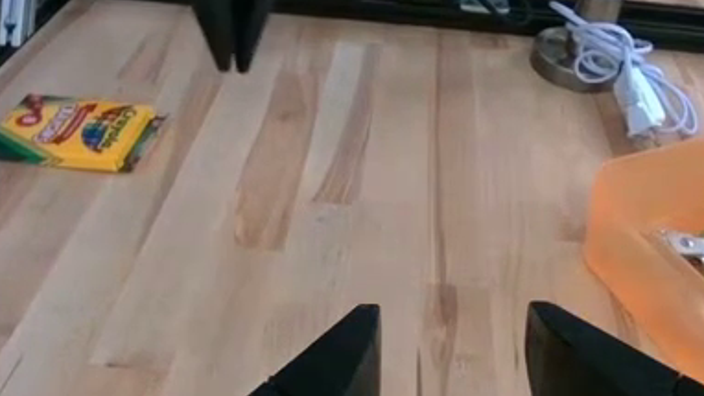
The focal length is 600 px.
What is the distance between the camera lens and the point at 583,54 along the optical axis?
526mm

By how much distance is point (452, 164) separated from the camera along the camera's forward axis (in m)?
0.456

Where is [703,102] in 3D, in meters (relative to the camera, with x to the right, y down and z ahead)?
(0.327, -0.090, 0.534)

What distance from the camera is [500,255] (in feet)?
1.269

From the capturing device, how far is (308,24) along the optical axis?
0.619 meters

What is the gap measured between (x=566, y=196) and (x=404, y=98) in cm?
16.7

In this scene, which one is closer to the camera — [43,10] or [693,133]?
[693,133]

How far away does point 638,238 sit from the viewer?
323mm

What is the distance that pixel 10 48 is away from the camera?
0.562 meters

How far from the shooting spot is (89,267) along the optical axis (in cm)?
37.4

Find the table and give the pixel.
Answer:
[454,339]

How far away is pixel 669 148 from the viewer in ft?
1.188

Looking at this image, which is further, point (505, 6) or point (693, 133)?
point (505, 6)

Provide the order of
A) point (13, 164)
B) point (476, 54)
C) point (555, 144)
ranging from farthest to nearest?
point (476, 54) → point (555, 144) → point (13, 164)

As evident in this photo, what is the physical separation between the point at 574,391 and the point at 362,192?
348 millimetres

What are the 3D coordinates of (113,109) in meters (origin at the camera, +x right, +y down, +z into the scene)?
(-0.180, -0.067, 0.480)

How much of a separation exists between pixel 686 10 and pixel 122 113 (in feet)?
1.907

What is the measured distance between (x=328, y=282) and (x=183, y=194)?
128mm
